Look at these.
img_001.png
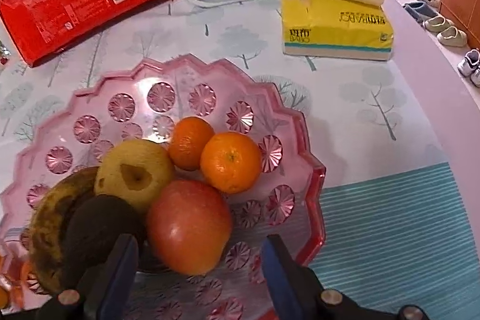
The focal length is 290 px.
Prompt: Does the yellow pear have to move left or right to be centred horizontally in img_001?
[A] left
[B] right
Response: B

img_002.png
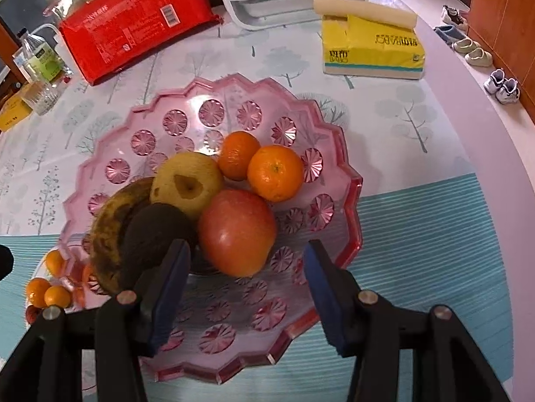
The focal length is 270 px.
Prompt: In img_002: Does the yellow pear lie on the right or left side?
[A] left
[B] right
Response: A

